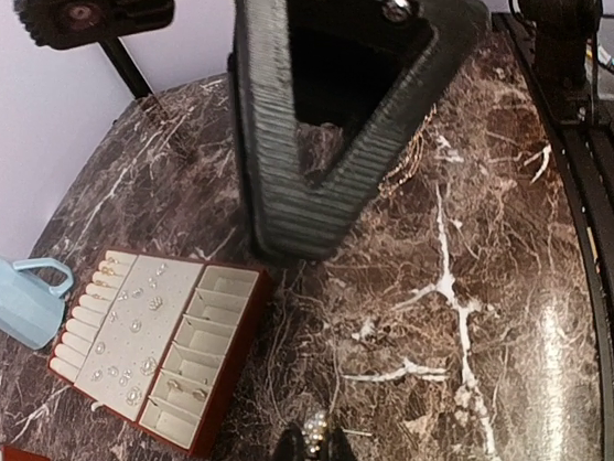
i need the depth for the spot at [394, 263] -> It's roughly 29.1 centimeters from the lens.
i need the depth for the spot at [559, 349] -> It's roughly 20.6 centimeters from the lens.
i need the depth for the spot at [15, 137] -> It's roughly 49.5 centimeters from the lens.
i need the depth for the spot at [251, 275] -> It's roughly 30.0 centimeters from the lens.
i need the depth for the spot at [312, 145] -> It's roughly 41.3 centimeters from the lens.
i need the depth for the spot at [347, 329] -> It's roughly 26.9 centimeters from the lens.
